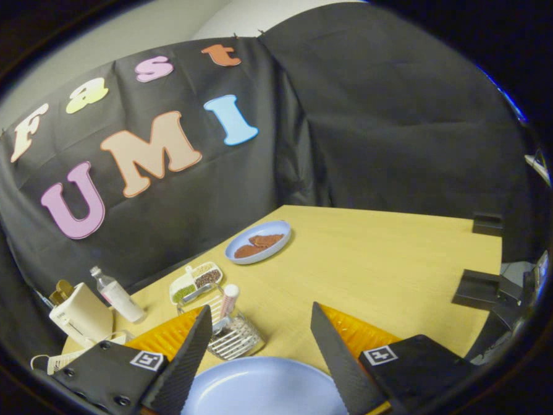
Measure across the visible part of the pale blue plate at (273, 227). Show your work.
Actual size ≈ 20.4 cm
Edge pixels: (226, 256), (290, 230)
Size in pixels = √((290 − 226)² + (256 − 230)²) = 69 px
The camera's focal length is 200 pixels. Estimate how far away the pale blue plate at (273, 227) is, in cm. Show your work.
Depth = focal length × actual size / size in pixels = 200 × 20.4 / 69 = 59.1 cm
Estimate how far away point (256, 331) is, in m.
0.25
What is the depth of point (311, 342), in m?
0.23
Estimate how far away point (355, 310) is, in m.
0.24
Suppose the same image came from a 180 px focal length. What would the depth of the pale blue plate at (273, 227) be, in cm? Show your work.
Depth = focal length × actual size / size in pixels = 180 × 20.4 / 69 = 53.2 cm
